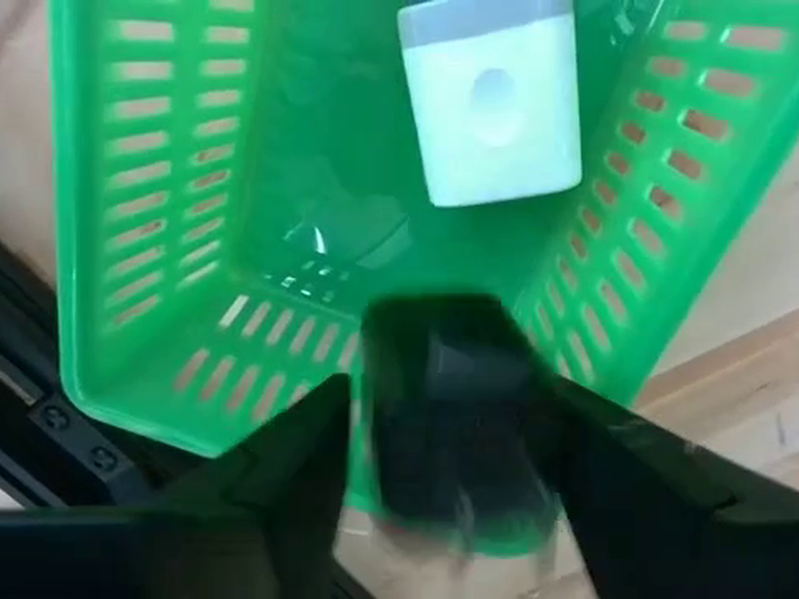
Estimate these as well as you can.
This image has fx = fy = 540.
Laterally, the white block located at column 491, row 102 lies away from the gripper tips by 7 mm to the right.
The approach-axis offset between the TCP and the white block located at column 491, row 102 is 13 mm.
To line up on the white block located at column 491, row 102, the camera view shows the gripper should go up.
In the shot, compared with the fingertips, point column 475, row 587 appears lower.
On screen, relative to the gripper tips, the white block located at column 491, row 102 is higher.
